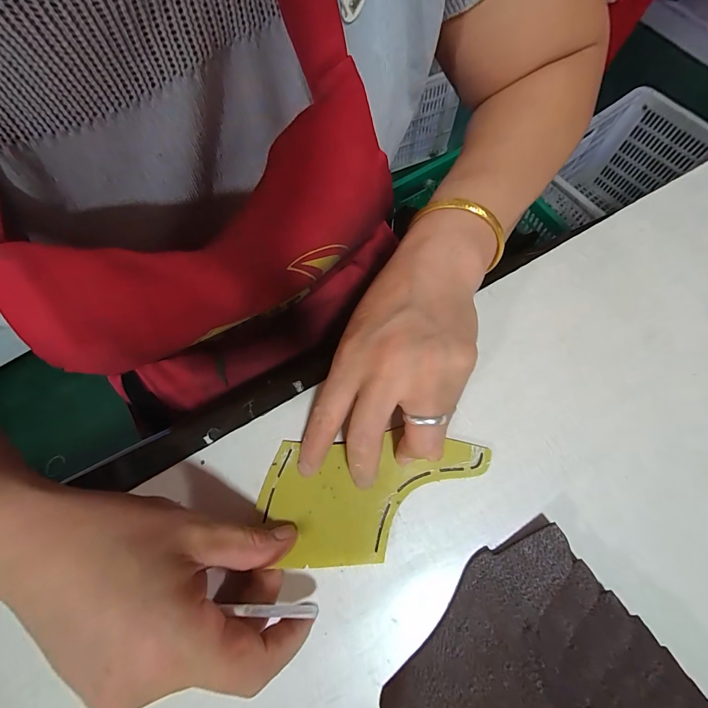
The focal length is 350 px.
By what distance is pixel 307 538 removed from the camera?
0.683 feet

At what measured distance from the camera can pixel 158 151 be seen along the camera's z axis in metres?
0.154

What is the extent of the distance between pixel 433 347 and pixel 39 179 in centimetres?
18.8

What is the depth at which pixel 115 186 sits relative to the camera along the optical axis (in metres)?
0.157

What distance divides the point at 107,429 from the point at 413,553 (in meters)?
1.067

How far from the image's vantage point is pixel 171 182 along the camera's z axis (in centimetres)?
16.1

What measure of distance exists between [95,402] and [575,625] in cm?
117.8

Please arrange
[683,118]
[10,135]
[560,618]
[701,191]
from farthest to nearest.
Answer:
[683,118]
[701,191]
[560,618]
[10,135]

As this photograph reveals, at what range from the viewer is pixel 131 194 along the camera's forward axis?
16.0 centimetres

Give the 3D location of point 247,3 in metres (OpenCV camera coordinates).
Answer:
(-0.043, -0.140, 0.139)

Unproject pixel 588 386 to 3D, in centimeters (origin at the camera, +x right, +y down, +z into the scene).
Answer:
(16.2, 2.2, 24.1)

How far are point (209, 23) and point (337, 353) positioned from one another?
0.151 metres

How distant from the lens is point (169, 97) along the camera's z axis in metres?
0.145

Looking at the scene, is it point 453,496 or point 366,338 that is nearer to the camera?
point 366,338

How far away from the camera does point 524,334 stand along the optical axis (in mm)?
256

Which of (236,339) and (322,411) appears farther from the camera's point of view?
(236,339)

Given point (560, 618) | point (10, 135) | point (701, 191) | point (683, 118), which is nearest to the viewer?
point (10, 135)

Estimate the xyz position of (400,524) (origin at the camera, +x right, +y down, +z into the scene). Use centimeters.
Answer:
(2.9, 10.5, 21.5)

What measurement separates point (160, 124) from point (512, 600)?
0.296 metres

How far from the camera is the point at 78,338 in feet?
0.560

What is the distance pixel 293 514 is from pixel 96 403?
1.047 meters

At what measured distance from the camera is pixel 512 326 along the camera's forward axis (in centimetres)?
25.8
